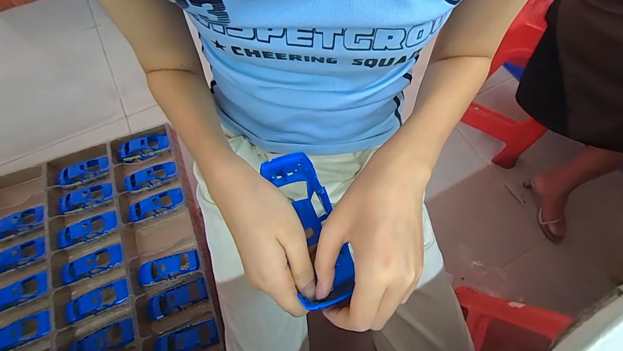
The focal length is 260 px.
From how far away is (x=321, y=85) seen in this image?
0.28 m

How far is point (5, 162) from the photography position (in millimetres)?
1005

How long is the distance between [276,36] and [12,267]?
0.79m

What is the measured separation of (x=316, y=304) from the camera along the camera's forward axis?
0.630 feet

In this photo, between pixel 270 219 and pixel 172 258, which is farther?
pixel 172 258

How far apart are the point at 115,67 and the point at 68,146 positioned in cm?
42.0

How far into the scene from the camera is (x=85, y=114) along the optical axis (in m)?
1.25

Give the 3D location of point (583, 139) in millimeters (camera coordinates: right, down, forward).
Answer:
(767, -102, 746)

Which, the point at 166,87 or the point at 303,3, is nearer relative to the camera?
the point at 303,3

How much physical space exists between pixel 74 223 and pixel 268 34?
0.68 m

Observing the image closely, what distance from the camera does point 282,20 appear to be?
0.19 m

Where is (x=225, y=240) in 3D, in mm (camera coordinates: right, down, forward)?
(-124, 93, 381)

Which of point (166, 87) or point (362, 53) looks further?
point (166, 87)

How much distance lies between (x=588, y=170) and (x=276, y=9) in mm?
1169

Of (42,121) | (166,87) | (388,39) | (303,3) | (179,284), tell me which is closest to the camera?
(303,3)

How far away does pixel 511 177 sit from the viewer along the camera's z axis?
3.378 feet

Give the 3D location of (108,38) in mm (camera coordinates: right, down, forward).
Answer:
(-979, -661, 1272)

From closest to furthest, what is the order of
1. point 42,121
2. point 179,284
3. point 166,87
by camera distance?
point 166,87 < point 179,284 < point 42,121

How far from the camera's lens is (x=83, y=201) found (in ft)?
2.09

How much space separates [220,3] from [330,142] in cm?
20.1

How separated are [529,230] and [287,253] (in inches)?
44.95

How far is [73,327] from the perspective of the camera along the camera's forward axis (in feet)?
1.75

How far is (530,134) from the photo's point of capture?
94.3 centimetres
